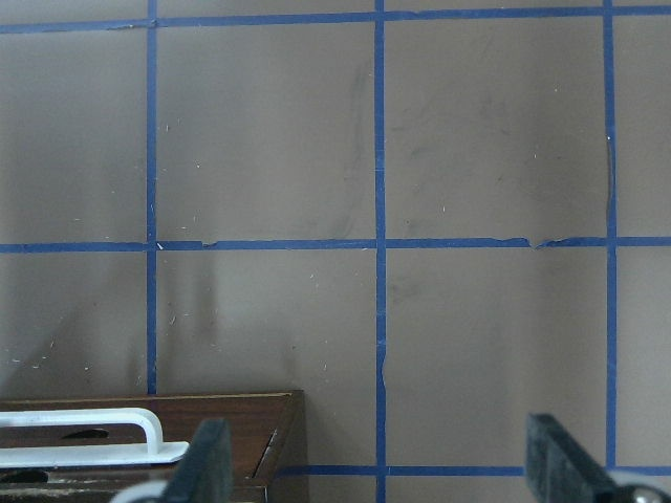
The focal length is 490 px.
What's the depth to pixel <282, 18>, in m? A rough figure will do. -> 0.51 metres
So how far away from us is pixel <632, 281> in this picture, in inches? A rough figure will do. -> 20 inches
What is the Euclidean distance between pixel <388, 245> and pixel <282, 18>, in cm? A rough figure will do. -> 26 centimetres
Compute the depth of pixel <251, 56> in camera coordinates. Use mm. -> 515 millimetres
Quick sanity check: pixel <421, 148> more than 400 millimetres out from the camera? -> Yep
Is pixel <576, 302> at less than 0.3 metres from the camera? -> Nope
